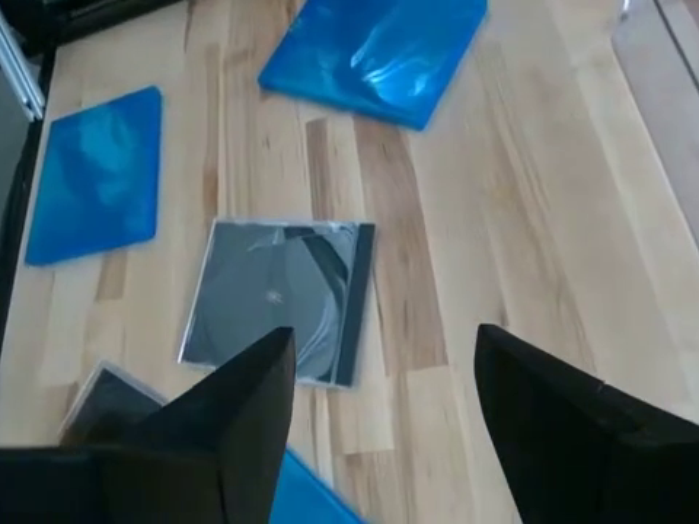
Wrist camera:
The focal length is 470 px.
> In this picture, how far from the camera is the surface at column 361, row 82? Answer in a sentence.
Looking through the camera, the surface at column 361, row 82 is about 418 mm away.
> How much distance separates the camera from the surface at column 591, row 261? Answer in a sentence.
The camera sees the surface at column 591, row 261 at a depth of 317 mm.
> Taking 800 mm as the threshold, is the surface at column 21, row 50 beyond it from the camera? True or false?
false
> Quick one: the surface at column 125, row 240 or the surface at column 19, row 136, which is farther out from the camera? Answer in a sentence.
Between the surface at column 19, row 136 and the surface at column 125, row 240, the more distant from the lens is the surface at column 19, row 136.
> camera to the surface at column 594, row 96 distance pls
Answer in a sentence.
The camera is separated from the surface at column 594, row 96 by 359 mm.
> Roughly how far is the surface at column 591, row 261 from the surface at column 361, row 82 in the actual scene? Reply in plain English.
Straight-line distance, the surface at column 591, row 261 to the surface at column 361, row 82: 241 mm.
